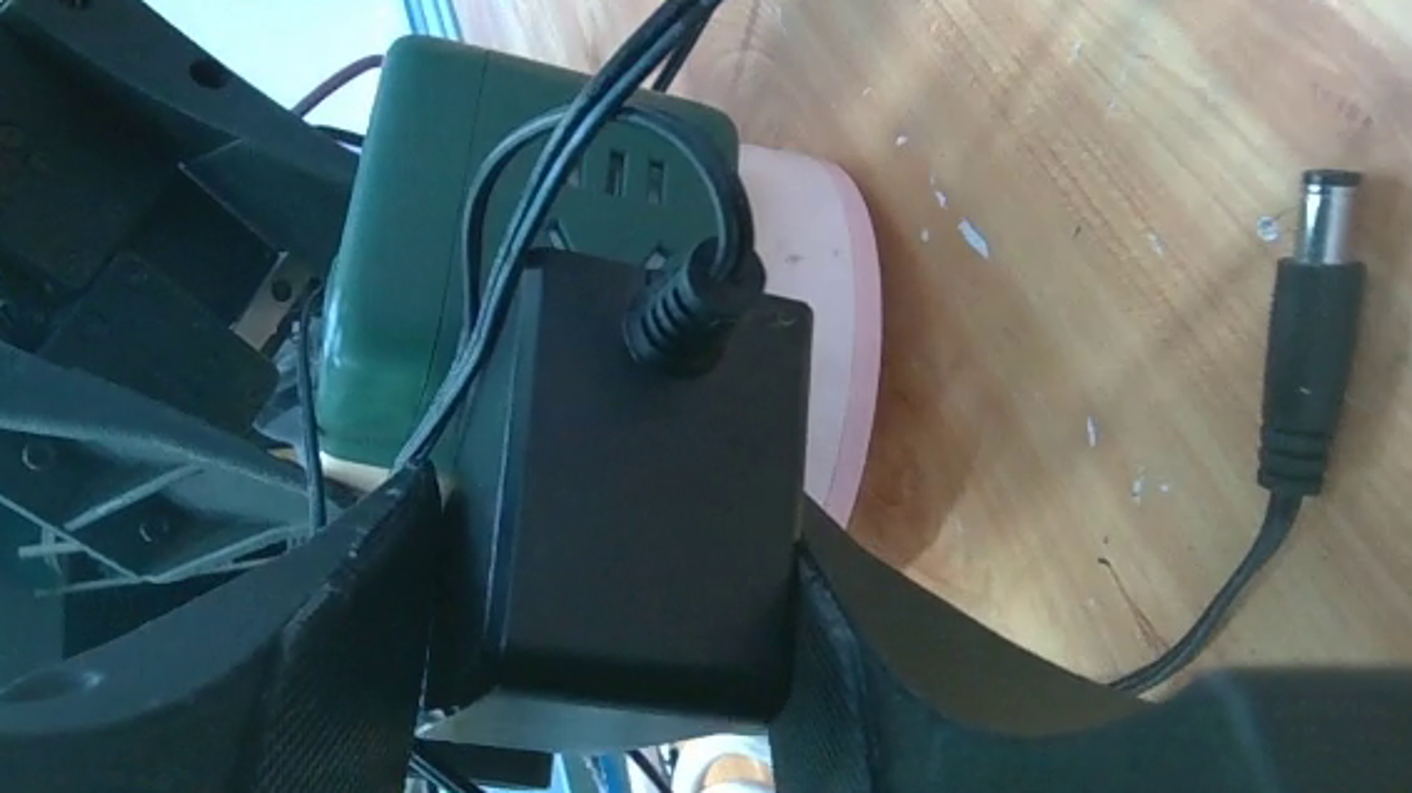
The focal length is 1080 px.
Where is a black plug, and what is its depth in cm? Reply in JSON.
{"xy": [1320, 283], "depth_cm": 11.4}
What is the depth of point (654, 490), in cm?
10.5
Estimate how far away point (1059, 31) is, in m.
0.153
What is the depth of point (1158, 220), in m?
0.139
